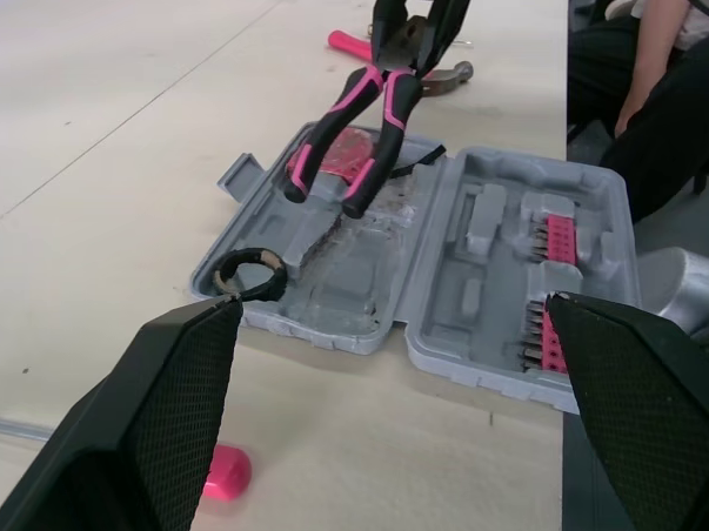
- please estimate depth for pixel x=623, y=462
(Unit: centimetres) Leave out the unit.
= 7.5
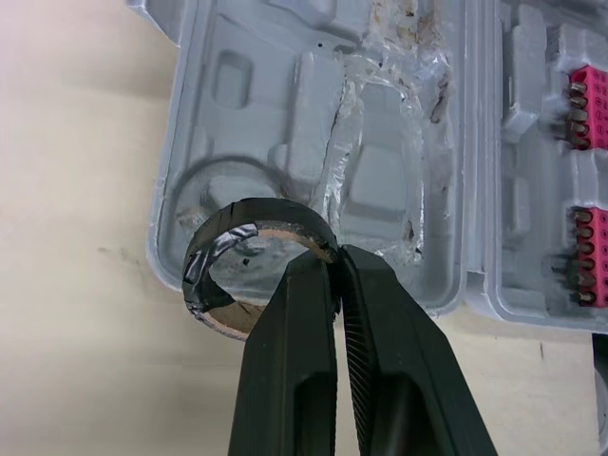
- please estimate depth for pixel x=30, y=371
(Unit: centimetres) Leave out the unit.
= 13.7
